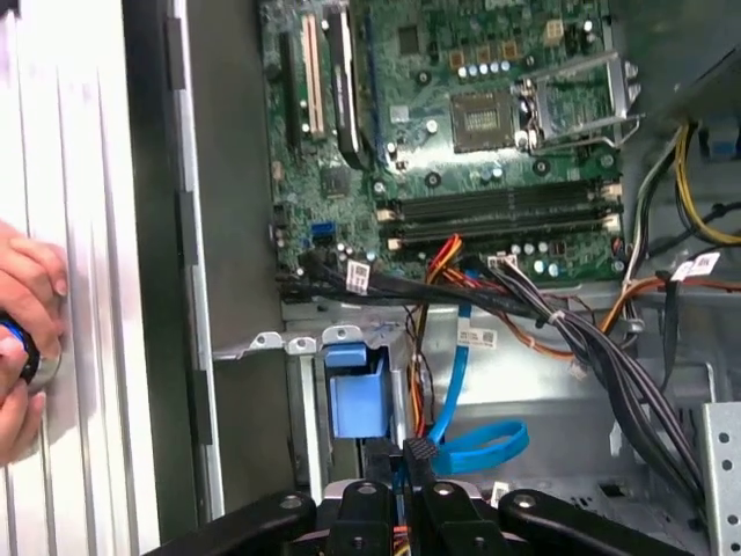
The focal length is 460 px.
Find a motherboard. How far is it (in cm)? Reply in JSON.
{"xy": [428, 121], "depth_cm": 32.9}
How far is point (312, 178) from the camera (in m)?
0.342
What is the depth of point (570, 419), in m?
0.328
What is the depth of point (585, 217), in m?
0.302
